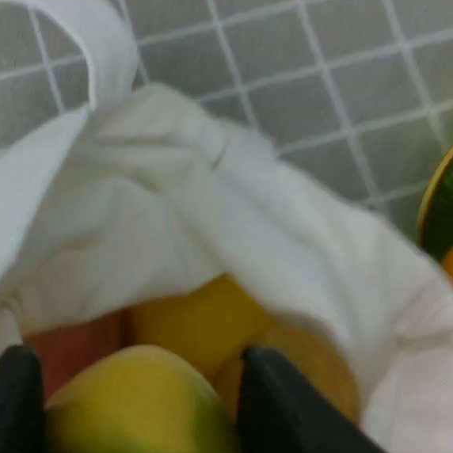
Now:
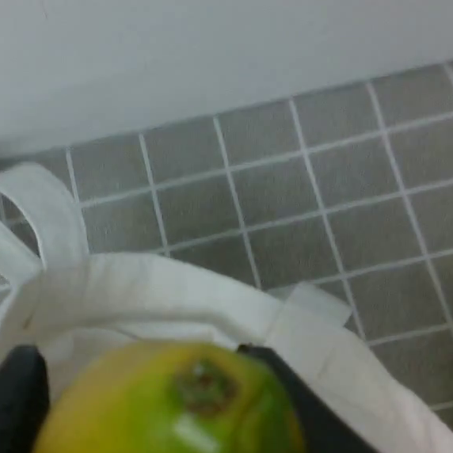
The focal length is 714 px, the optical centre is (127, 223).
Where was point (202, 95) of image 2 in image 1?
out of view
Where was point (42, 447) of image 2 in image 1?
on the gripper
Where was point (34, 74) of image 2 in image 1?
out of view
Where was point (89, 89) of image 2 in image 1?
out of view
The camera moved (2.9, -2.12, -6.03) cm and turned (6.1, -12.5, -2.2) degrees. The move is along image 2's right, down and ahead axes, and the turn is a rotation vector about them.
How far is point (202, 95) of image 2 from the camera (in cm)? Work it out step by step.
Same point in image 1: out of view, so can't triangulate
Depth by eye ~ 42.7 cm
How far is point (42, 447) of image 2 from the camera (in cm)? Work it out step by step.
Same point in image 1: it moves with the camera, so can't triangulate
Depth by eye ~ 9.2 cm
